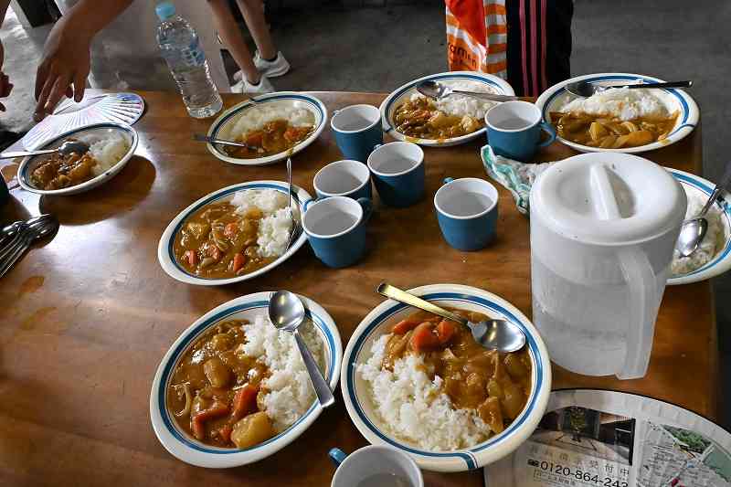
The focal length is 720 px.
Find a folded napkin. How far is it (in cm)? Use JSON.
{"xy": [513, 175], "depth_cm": 102.6}
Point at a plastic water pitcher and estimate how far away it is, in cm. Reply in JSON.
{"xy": [601, 259], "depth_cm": 65.6}
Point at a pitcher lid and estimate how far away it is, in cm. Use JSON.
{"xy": [609, 198], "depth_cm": 65.8}
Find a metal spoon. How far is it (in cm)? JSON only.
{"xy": [480, 330], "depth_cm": 83.7}
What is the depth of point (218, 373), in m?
0.877
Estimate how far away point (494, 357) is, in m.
0.816
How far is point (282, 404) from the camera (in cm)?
82.5
